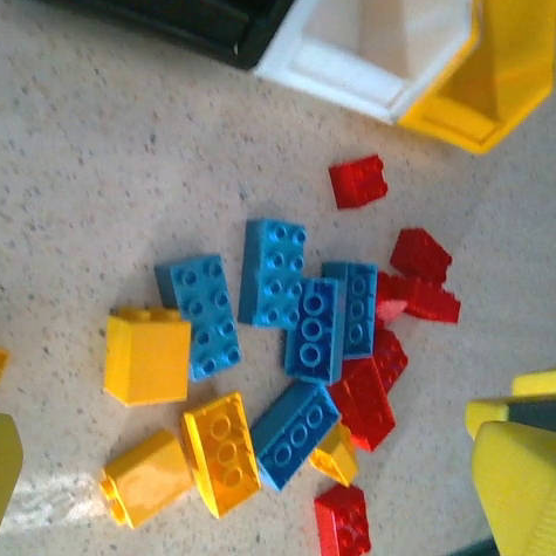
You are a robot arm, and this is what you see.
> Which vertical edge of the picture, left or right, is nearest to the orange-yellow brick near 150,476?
left
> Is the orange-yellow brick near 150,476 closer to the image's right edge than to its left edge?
no
